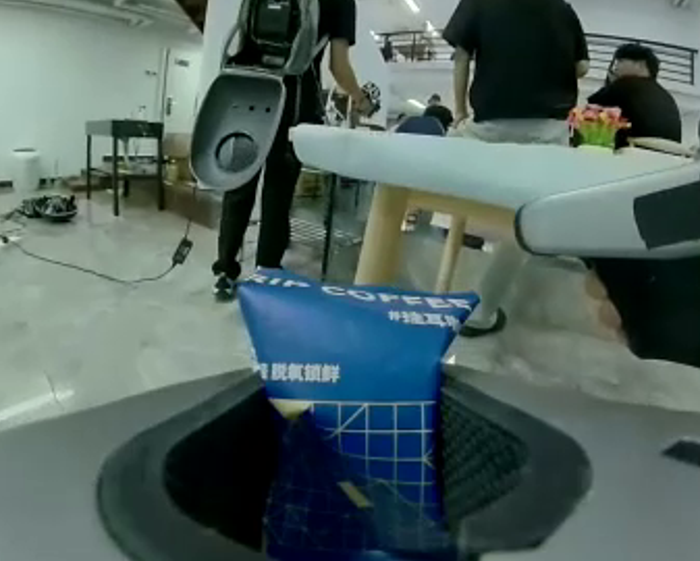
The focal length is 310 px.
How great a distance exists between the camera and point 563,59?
802 mm

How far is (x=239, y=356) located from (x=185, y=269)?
2.717ft

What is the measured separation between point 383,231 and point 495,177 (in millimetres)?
194

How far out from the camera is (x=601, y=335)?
1345 mm

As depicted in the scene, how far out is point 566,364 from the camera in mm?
1166

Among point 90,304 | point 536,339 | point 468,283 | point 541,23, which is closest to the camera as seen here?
point 541,23

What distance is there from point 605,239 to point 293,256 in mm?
1974

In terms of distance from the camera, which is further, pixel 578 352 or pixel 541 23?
pixel 578 352

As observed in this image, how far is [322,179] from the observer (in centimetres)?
244.0

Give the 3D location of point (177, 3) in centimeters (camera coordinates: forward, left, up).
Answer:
(264.6, 222.1, 340.4)

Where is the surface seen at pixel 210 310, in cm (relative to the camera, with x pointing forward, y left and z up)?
(128.3, 58.7, -14.3)

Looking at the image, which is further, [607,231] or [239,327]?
[239,327]

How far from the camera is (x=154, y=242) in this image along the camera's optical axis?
74.64 inches

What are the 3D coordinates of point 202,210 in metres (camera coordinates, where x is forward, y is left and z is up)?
(2.329, 1.193, 0.530)

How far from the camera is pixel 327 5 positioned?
898 mm

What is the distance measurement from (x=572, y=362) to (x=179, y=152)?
10.704 ft

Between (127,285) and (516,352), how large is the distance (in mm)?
1764

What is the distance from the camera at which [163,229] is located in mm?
2175

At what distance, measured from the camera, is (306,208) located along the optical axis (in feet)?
6.781

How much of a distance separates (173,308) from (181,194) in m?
1.646

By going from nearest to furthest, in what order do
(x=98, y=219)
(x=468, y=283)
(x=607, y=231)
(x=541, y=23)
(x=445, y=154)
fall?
(x=607, y=231), (x=445, y=154), (x=541, y=23), (x=468, y=283), (x=98, y=219)

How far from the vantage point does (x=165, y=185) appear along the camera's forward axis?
2.580 m

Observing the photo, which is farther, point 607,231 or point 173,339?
point 173,339
